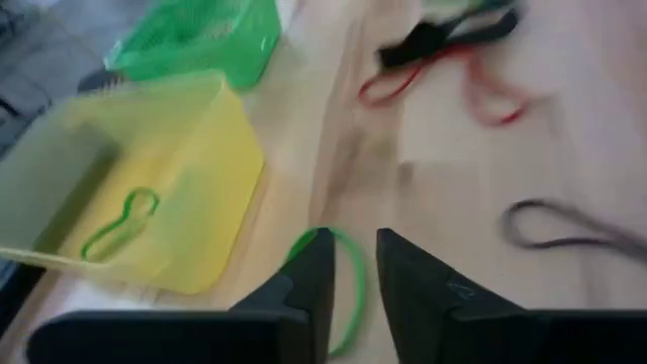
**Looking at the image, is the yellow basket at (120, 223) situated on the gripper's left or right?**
Left

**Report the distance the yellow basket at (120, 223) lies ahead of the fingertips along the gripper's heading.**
128 mm

